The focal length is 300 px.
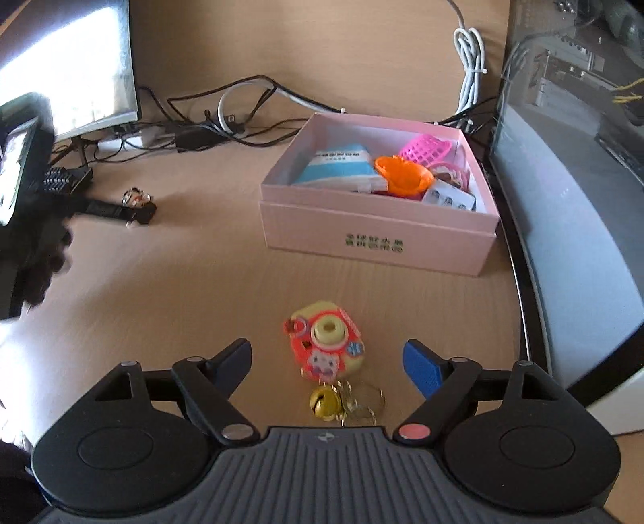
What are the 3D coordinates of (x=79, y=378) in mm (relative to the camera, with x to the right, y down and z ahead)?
(-217, 95, 187)

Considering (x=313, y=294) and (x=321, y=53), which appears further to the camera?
(x=321, y=53)

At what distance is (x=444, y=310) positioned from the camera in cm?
23.5

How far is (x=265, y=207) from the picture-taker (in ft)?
0.834

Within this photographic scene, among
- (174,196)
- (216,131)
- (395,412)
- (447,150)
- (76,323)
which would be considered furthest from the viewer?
(216,131)

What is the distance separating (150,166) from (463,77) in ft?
1.763

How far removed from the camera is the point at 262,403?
0.187m

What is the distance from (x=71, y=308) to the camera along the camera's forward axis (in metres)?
0.239

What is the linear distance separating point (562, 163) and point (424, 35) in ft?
1.002

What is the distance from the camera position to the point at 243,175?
1.283ft

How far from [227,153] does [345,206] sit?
1.000 feet

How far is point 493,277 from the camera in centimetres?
25.6

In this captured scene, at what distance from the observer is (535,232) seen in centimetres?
21.9

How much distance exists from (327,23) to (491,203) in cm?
37.1

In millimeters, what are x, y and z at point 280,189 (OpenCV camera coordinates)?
(-37, -68, 241)

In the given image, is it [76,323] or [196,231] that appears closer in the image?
[76,323]

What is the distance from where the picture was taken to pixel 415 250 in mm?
251

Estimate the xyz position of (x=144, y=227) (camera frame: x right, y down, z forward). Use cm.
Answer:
(-22.5, -5.5, 32.3)

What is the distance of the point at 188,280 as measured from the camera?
264 mm

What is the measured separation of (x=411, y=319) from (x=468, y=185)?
0.176 metres

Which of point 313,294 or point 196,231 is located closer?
point 313,294

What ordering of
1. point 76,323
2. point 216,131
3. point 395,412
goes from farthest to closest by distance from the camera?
point 216,131 > point 76,323 > point 395,412

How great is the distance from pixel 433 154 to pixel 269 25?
34.6cm
